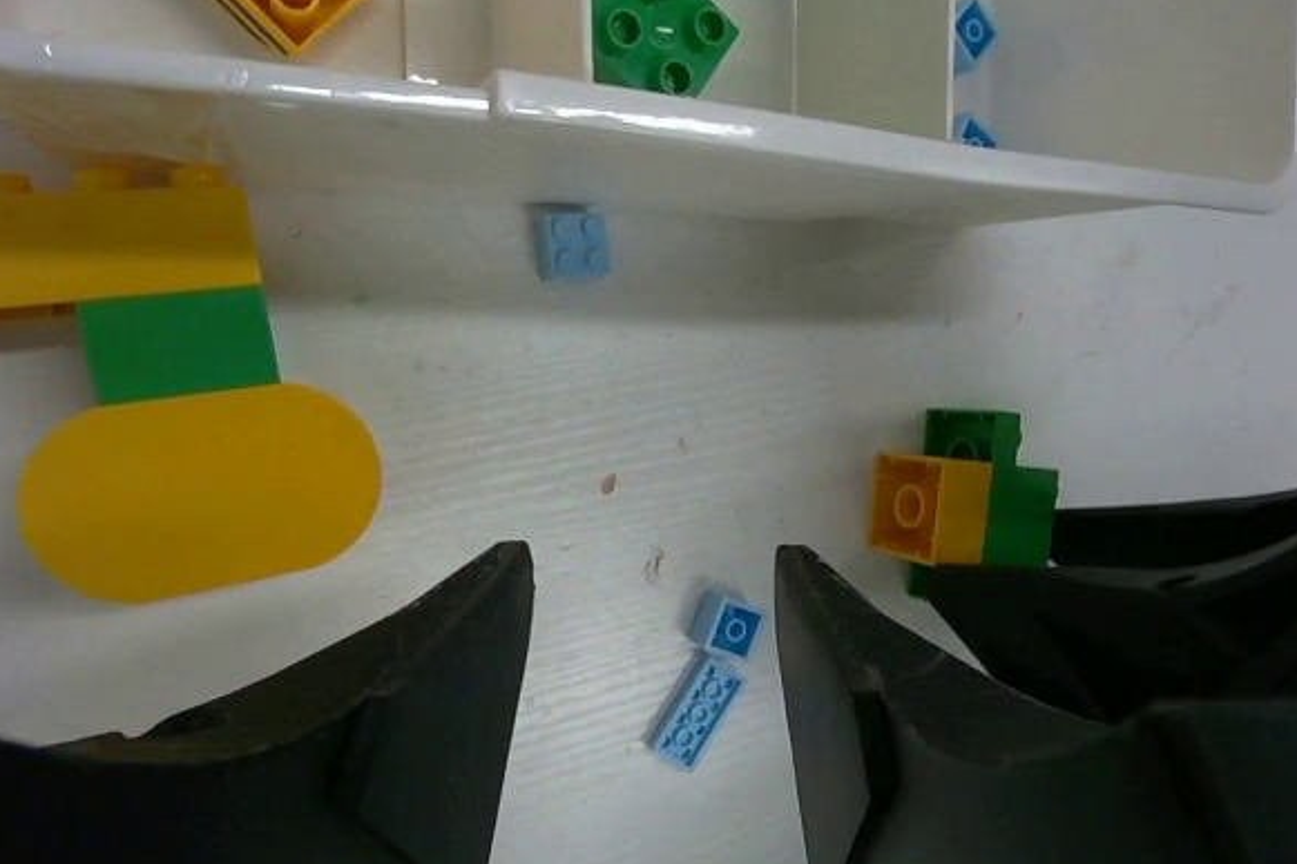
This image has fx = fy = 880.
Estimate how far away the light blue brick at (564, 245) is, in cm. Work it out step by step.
Real size ≈ 1.7 cm
Edges: (539, 245), (608, 245)
Size in pixels = 608 − 539 = 69 px
Depth = focal length × real size / size in pixels = 880 × 1.7 / 69 = 21.7 cm
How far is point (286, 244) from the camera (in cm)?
19.8
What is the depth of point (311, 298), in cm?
20.1
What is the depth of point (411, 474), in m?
0.215
